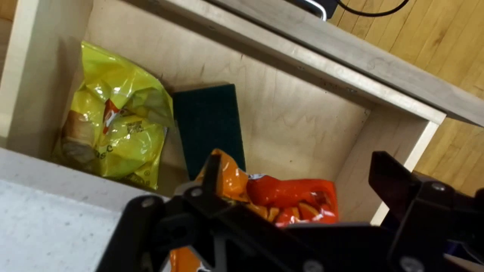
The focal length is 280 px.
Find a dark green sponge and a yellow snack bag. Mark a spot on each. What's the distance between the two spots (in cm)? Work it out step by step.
Dark green sponge: pixel (208, 117), depth ≈ 30.7 cm
Yellow snack bag: pixel (120, 128), depth ≈ 29.1 cm
Gap across the image ≈ 9.1 cm
Depth gap = 30.7 − 29.1 = 1.6 cm
Straight-line distance = √(gap across the image² + depth gap²) = √(9.1² + 1.6²) = 9.2 cm
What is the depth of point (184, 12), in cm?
24.2
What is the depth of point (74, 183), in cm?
19.5
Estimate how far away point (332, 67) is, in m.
0.230
